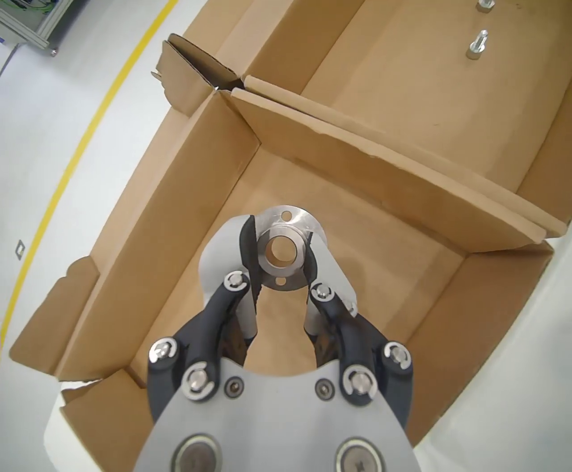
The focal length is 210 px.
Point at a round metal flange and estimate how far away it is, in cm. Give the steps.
Location: (291, 221)
Opposite edges: (289, 205), (295, 290)
Size in pixels = √((295 - 289)² + (290 - 205)²) = 85 px
Physical size ≈ 5.2 cm
Depth = focal length · physical size / size in pixels = 210 · 5.2 / 85 = 12.8 cm
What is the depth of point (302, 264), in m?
0.126
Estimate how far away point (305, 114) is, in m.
0.135
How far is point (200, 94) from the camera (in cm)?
18.7
